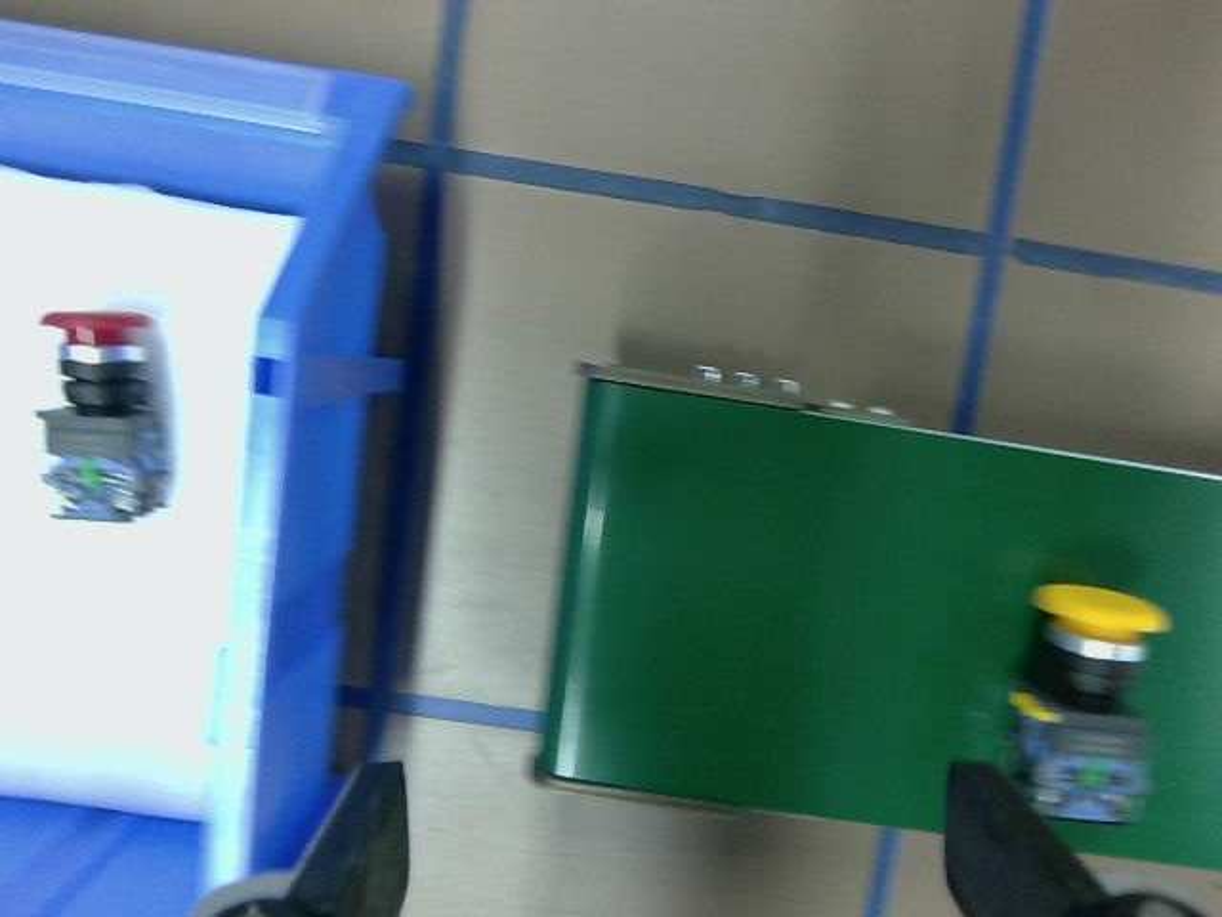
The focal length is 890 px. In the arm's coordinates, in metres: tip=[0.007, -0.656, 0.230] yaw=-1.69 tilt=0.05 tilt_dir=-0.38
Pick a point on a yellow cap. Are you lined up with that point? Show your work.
Yellow cap: at (1093, 612)
Going straight down, the gripper lands at: (648, 588)
Error right in the picture ~ 0.156 m
Error up in the picture ~ -0.008 m
Picture right, in the arm's axes = (cos(yaw), sin(yaw)) = (cos(-1.69), sin(-1.69)) = (-0.119, -0.993)
Picture up, in the arm's axes = (-sin(yaw), cos(yaw)) = (0.993, -0.119)
Move = error right * picture right + error up * picture up = 0.156 * (-0.119, -0.993) + (-0.008) * (0.993, -0.119) = (-0.027, -0.154) m
Goal = tip + move = (0.007, -0.656) + (-0.027, -0.154) = (-0.020, -0.810) m
Distance to move = sqrt((-0.027)**2 + (-0.154)**2) = 0.156 m
Lined up (within 0.02 m)? 0.156 >= 0.02, so no
